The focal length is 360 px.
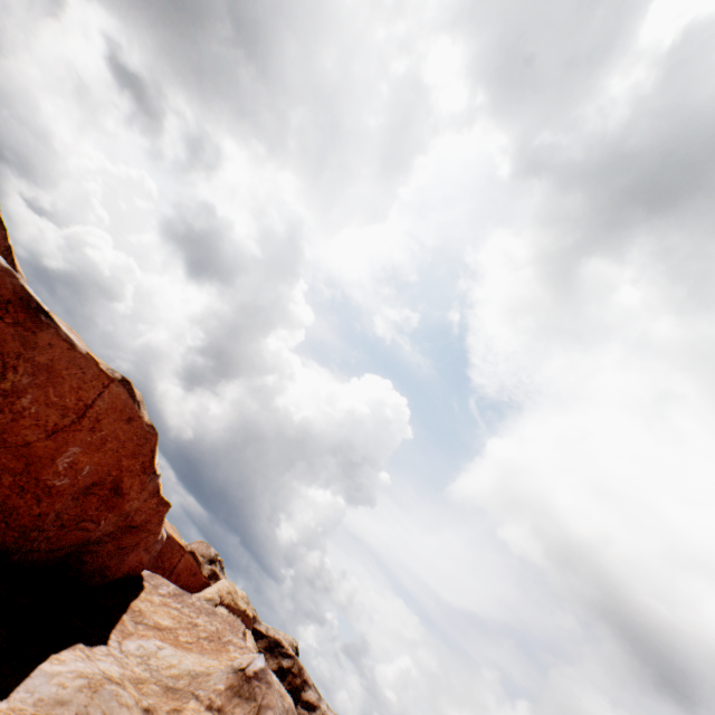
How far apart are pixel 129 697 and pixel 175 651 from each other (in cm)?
782

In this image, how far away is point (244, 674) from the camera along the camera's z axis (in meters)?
18.3

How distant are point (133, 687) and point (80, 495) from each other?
8.75m

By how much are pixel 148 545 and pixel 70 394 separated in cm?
1739

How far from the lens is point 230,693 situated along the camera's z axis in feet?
57.1

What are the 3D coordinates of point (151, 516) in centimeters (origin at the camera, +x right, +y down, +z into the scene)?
(-1369, 1058, 2375)

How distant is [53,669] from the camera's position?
12.5 meters

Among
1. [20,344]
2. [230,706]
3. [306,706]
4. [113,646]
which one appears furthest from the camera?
[306,706]

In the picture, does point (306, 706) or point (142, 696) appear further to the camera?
point (306, 706)

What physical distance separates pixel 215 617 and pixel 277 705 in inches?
419

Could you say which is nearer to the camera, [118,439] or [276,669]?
[118,439]

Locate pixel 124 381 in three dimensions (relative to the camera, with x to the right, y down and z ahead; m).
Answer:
(-10.39, 1.07, 15.95)

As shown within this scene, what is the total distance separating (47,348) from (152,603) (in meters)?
21.4

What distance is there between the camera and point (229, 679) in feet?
58.7

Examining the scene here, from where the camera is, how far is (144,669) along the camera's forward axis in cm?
1778

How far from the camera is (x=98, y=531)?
20.2 metres

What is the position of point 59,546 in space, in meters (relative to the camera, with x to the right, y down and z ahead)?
(-16.04, 10.20, 19.27)

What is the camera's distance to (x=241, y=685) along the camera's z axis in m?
17.8

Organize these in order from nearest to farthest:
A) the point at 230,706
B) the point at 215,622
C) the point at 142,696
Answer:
the point at 142,696 → the point at 230,706 → the point at 215,622

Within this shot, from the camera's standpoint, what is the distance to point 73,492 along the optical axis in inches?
659

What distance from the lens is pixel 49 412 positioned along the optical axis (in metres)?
13.6

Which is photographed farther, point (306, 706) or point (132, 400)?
point (306, 706)

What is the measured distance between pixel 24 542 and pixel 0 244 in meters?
46.1
